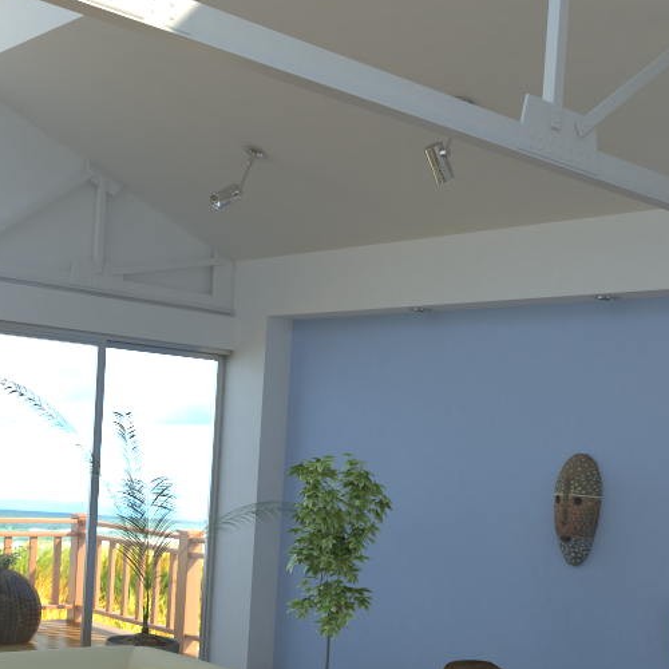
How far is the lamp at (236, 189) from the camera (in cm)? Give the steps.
Edges: (261, 150), (215, 209)
Physical span ≈ 37.1 cm
Span in the image = √((261 - 215)² + (209 - 150)²) = 75 px
Focal length ≈ 1190 px
Distance from the camera = focal length · physical span / span in the image = 1190 · 37.1 / 75 = 588.7 cm
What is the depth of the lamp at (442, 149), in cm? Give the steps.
Edges: (459, 96), (436, 183)
Physical span ≈ 36.8 cm
Span in the image = √((459 - 436)² + (183 - 96)²) = 90 px
Distance from the camera = focal length · physical span / span in the image = 1190 · 36.8 / 90 = 486.6 cm
